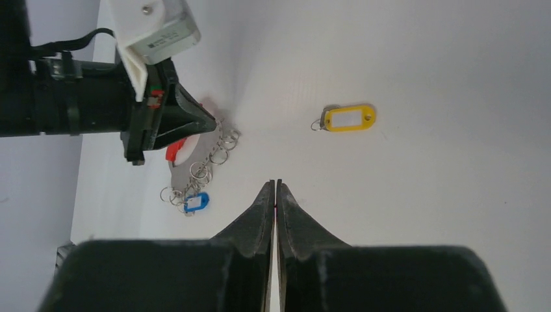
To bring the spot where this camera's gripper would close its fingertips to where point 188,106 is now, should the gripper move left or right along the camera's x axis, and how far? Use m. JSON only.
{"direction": "left", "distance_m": 0.084}

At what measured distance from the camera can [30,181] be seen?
24.81 inches

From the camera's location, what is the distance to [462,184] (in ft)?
0.692

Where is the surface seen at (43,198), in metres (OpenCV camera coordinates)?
(-0.551, 0.100, 0.652)

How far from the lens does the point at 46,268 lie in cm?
67.5

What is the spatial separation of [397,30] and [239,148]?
0.697ft

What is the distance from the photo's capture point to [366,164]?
25.5 cm

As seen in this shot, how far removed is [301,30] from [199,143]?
202mm

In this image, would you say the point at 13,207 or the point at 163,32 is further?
the point at 13,207

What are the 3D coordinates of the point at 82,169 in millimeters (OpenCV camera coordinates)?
(-450, 32, 640)

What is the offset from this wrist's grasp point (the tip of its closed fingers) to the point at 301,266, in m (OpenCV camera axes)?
(0.005, 0.000, -0.108)

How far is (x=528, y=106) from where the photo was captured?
191mm

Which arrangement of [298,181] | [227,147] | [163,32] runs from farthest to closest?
[227,147], [298,181], [163,32]

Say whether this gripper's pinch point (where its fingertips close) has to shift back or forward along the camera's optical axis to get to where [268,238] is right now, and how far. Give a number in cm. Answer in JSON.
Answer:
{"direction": "back", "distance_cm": 7.1}

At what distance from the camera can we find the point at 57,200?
67.4 centimetres

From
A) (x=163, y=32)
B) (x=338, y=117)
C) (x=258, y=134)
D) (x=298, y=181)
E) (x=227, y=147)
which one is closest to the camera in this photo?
(x=163, y=32)

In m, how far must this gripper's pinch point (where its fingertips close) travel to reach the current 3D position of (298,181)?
0.149

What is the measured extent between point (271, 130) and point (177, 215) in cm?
20.7

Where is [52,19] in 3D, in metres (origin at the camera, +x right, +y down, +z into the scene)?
(-0.507, -0.308, 0.623)

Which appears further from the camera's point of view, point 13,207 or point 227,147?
point 13,207

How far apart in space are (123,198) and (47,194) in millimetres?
296

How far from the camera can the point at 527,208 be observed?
0.188 metres

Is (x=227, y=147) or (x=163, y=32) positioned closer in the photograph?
(x=163, y=32)

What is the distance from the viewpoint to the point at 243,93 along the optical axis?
13.85 inches

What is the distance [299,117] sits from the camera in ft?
0.988

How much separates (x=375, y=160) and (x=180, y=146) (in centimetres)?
28.9

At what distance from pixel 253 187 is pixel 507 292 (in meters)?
0.242
